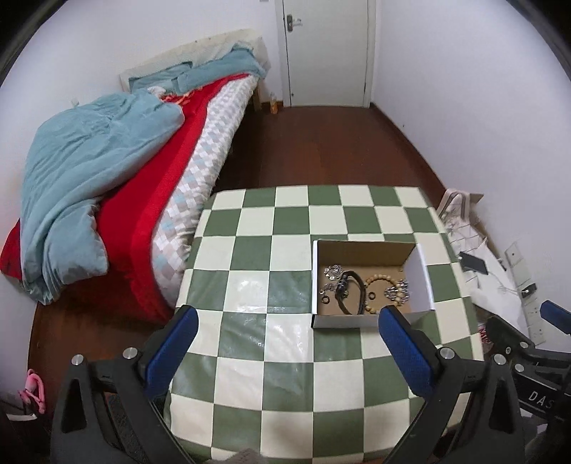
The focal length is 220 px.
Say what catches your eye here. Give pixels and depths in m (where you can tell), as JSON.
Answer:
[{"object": "open cardboard box", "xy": [417, 271], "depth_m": 0.318}, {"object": "black strap", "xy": [352, 296], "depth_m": 0.356}, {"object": "wooden bead bracelet", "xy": [384, 281]}, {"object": "green-and-white checkered table", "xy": [285, 357], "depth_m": 0.305}, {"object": "white door", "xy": [327, 53]}]

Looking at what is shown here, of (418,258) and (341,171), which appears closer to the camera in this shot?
(418,258)

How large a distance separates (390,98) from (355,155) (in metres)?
0.848

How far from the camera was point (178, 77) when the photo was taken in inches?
54.04

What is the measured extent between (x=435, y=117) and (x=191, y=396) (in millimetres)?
1658

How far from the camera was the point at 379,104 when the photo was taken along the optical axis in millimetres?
1744

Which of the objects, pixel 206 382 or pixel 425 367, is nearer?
pixel 425 367

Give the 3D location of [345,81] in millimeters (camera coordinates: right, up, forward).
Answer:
(597, 1651, 1741)

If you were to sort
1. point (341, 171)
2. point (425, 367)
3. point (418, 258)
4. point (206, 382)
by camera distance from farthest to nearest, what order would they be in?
point (341, 171) → point (418, 258) → point (206, 382) → point (425, 367)

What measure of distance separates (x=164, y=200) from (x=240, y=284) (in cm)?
30.3

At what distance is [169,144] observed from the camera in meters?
0.651

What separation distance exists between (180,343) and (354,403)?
0.294 meters

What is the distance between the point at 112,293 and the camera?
483 mm

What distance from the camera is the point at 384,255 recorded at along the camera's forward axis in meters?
0.359

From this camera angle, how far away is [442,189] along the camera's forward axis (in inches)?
42.15

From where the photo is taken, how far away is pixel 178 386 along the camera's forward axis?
0.272m

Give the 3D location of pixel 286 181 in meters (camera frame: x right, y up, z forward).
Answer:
(-0.003, 0.353, 1.244)

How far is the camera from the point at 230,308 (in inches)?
14.02
